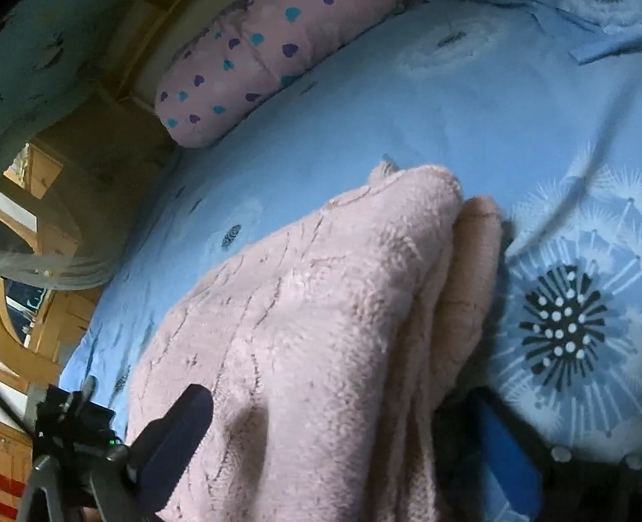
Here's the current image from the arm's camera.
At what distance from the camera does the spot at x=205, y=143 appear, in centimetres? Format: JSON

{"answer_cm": 96.9}

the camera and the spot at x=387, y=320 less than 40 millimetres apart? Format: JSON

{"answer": false}

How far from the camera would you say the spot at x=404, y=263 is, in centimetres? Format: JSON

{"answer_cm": 9.4}

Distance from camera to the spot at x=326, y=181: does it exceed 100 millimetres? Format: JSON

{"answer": true}

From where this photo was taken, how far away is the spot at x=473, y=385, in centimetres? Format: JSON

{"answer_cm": 9.7}

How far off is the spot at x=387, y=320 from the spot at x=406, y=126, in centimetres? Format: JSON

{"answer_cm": 20.0}

